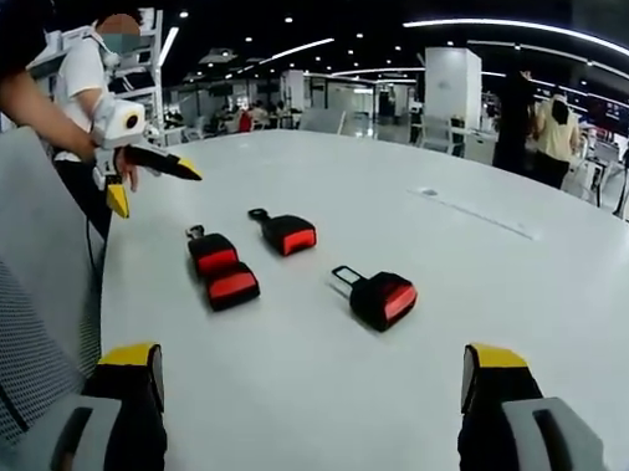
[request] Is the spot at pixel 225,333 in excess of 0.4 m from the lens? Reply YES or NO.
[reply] NO
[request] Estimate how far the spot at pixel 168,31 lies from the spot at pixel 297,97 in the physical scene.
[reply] 3.295 m
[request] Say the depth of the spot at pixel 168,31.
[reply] 3.058 m
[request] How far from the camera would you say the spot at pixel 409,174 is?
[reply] 0.749 m
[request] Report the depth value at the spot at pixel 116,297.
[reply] 0.242 m
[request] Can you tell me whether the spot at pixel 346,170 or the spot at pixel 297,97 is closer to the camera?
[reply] The spot at pixel 346,170
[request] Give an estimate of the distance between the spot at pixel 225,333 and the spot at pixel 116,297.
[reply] 0.157 m
